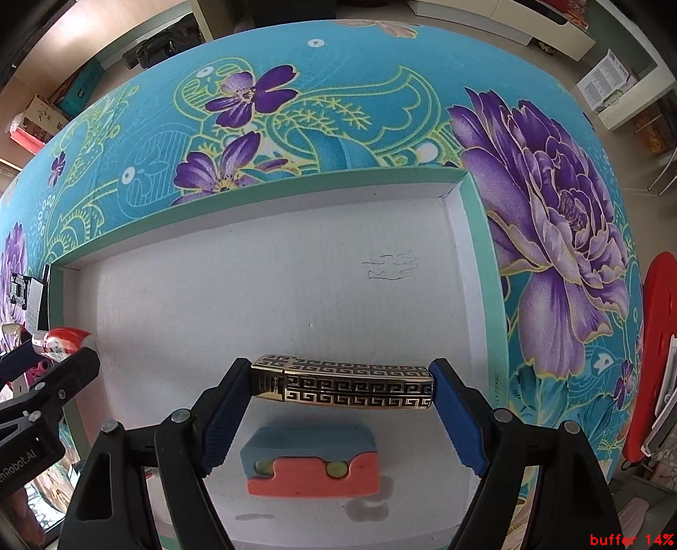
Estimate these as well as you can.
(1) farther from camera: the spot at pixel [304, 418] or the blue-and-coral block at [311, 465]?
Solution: the spot at pixel [304, 418]
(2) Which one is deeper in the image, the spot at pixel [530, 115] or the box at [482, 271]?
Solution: the spot at pixel [530, 115]
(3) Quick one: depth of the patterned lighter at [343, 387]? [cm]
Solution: about 10.2 cm
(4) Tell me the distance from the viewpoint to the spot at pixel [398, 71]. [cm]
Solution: about 14.8 cm
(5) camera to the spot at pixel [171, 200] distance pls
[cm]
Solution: about 14.4 cm
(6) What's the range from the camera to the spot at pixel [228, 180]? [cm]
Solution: about 14.4 cm
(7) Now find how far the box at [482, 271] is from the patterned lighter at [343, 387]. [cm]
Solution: about 8.5 cm
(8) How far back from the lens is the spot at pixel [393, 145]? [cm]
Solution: about 14.3 cm
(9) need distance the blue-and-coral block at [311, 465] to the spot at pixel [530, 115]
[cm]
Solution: about 28.1 cm
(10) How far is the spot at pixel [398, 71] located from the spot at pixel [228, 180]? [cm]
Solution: about 14.1 cm
